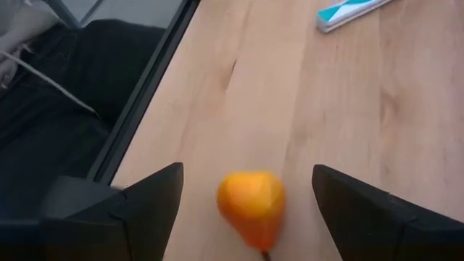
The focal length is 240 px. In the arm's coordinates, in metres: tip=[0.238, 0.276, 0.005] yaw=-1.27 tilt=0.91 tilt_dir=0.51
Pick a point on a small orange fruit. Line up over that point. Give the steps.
Small orange fruit: at (251, 203)
Where the gripper would land: (252, 172)
Gap right in the picture ≈ 0.001 m
Gap up in the picture ≈ -0.015 m
Picture right, in the arm's axes = (cos(yaw), sin(yaw)) = (cos(-1.27), sin(-1.27)) = (0.296, -0.955)
Picture up, in the arm's axes = (-sin(yaw), cos(yaw)) = (0.955, 0.296)
Move = gap right * picture right + gap up * picture up = 0.001 * (0.296, -0.955) + (-0.015) * (0.955, 0.296) = (-0.014, -0.005) m
New position = tip + move = (0.238, 0.276) + (-0.014, -0.005) = (0.224, 0.271) m
Distance to move = sqrt((-0.014)^2 + (-0.005)^2) = 0.015 m
Lined up to begin with (within 0.02 m)? 0.015 < 0.02, so yes
